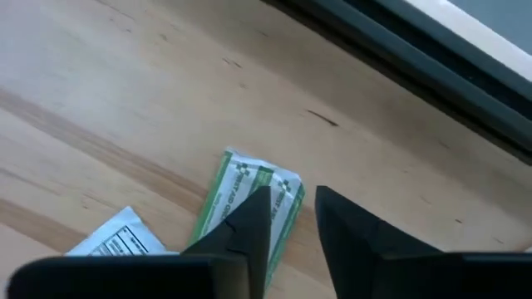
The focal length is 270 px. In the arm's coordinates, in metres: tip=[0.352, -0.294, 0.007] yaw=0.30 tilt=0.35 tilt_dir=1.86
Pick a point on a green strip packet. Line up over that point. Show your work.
Green strip packet: pixel (244, 174)
Going straight down, the gripper lands at: (294, 191)
Gap right in the image: about -0.022 m
Gap up in the image: about 0.008 m
Image right, in the arm's axes = (cos(yaw), sin(yaw)) = (cos(0.30), sin(0.30)) = (0.955, 0.296)
Image up, in the arm's axes = (-sin(yaw), cos(yaw)) = (-0.296, 0.955)
Move = gap right * image right + gap up * image up = -0.022 * (0.955, 0.296) + 0.008 * (-0.296, 0.955) = (-0.023, 0.001) m
Goal = tip + move = (0.352, -0.294) + (-0.023, 0.001) = (0.329, -0.293) m
Distance to move = sqrt((-0.023)^2 + 0.001^2) = 0.023 m
Already lined up (within 0.02 m)? 0.023 >= 0.02, so no
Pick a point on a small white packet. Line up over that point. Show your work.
Small white packet: pixel (122, 237)
Going straight down, the gripper lands at: (294, 191)
Gap right in the image: about -0.075 m
Gap up in the image: about -0.021 m
Image right, in the arm's axes = (cos(yaw), sin(yaw)) = (cos(0.30), sin(0.30)) = (0.955, 0.296)
Image up, in the arm's axes = (-sin(yaw), cos(yaw)) = (-0.296, 0.955)
Move = gap right * image right + gap up * image up = -0.075 * (0.955, 0.296) + (-0.021) * (-0.296, 0.955) = (-0.065, -0.042) m
Goal = tip + move = (0.352, -0.294) + (-0.065, -0.042) = (0.287, -0.336) m
Distance to move = sqrt((-0.065)^2 + (-0.042)^2) = 0.077 m
Already lined up (within 0.02 m)? 0.077 >= 0.02, so no
